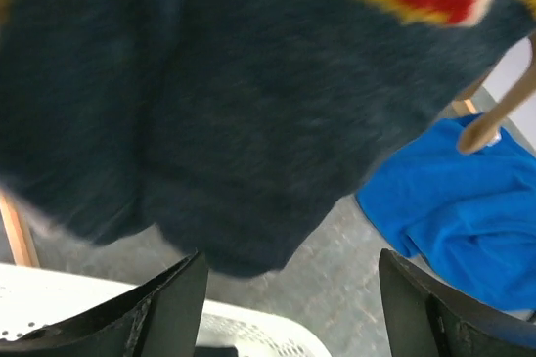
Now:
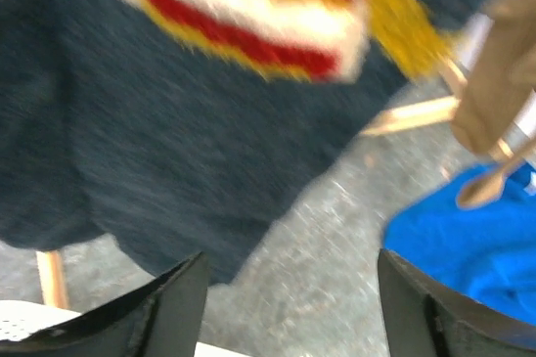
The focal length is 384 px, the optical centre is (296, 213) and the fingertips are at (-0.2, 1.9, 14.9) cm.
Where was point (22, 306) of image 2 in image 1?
out of view
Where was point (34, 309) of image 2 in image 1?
[7, 271]
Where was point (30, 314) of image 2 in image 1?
[3, 276]
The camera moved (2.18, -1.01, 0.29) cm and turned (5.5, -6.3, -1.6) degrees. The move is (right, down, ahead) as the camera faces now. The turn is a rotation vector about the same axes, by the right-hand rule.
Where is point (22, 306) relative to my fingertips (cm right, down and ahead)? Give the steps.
Match in image 1: out of view, so can't triangulate
Depth ≈ 29.8 cm
Right of the camera ≈ -21.6 cm
Down from the camera ≈ 7.3 cm
From the fingertips = (right, down, depth) - fingertips = (-21.6, 7.3, 29.8) - (-0.2, 1.9, 14.9) = (-21.4, 5.4, 14.9) cm
Is that point where the fingertips would close? no
